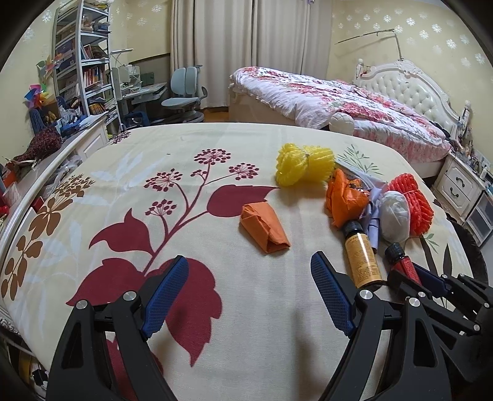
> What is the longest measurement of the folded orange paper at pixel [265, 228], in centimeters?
5.0
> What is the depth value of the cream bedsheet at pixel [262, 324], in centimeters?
11.3
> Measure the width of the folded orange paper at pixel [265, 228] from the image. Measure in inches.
1.2
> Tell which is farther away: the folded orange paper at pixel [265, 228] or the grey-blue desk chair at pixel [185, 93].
grey-blue desk chair
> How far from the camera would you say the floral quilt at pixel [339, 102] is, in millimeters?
649
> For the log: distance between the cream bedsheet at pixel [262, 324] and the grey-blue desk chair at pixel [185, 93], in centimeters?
251.1
